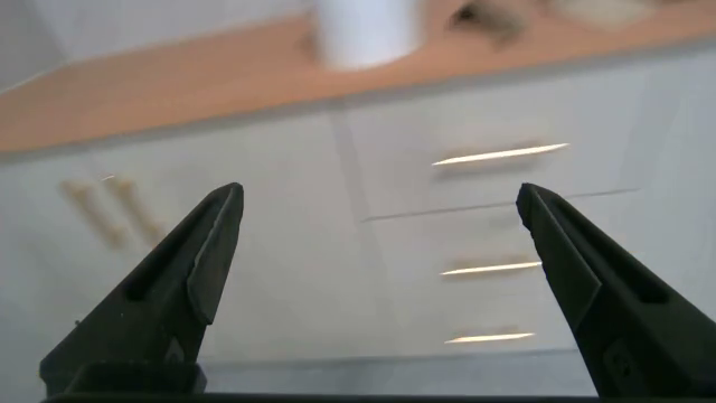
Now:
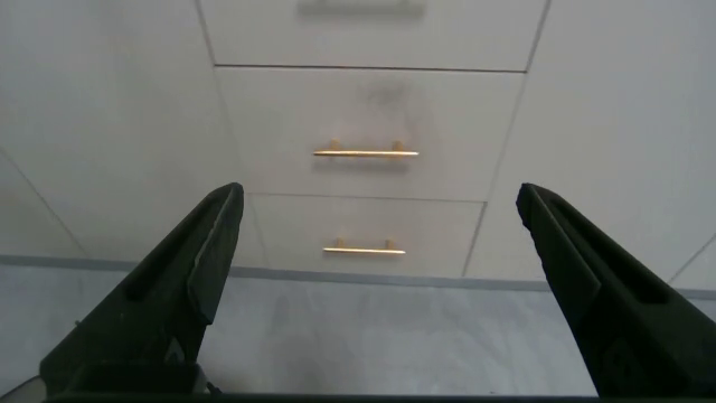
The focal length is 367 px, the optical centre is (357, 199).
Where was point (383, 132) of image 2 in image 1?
[497, 257]
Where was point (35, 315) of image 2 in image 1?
out of view
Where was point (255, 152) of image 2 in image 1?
[388, 284]
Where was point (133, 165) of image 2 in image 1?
[285, 305]
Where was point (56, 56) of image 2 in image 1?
[241, 241]
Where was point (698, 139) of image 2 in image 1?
out of view
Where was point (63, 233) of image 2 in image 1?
[215, 360]
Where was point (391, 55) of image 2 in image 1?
[505, 207]
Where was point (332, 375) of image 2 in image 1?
out of view
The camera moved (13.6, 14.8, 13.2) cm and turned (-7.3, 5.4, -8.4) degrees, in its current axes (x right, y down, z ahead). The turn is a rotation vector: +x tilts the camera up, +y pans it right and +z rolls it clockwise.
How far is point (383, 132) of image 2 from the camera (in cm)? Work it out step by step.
Same point in image 1: (497, 257)
Lens distortion: small
Without the rotation = (497, 257) rotated by (7.3, -5.4, 8.4) degrees = (451, 225)
Parallax in y = 225 - 132 = 93 px
Pixels from centre = 225 - 199 = 26 px
Depth = (focal length · move down - pixels from centre · move ahead) / parallax = (367 · 14.8 - 26 · 13.2) / 93 = (5431.6 - 343.2) / 93 = 5088.4 / 93 = 54.7 cm
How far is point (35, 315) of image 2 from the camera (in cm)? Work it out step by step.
Same point in image 1: out of view, so can't triangulate
Depth ≈ 76.6 cm
